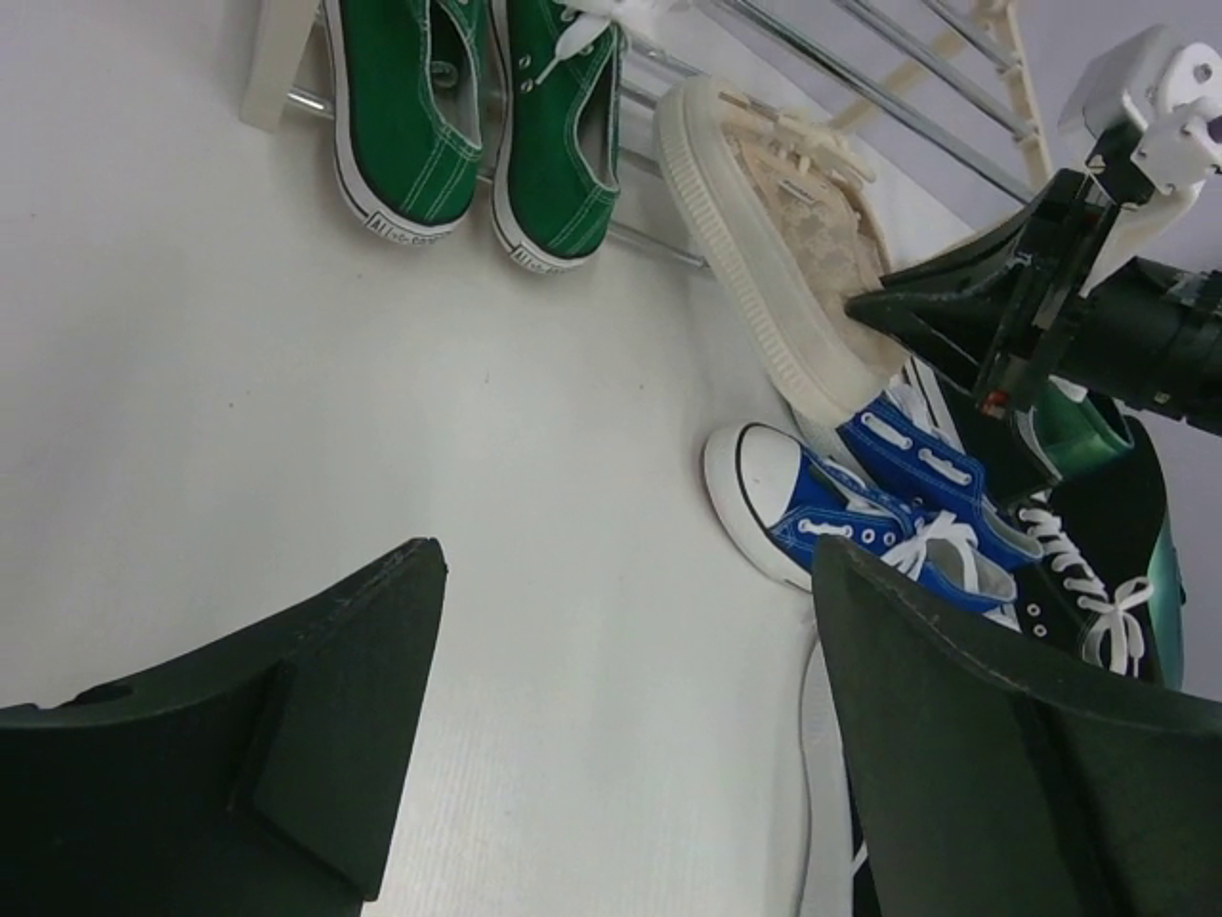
A grasp on the beige sneaker seen at (766, 190) requires a jaw opening of about 9.8 centimetres.
Measured from the camera, the beige sneaker seen at (766, 190) is 41.3 centimetres away.
The span of the beige sneaker seen at (766, 190) along its longest direction is 20.8 centimetres.
Of the blue sneaker seen at (778, 495) and the green sneaker seen at (405, 56), the one nearer the lens is the green sneaker.
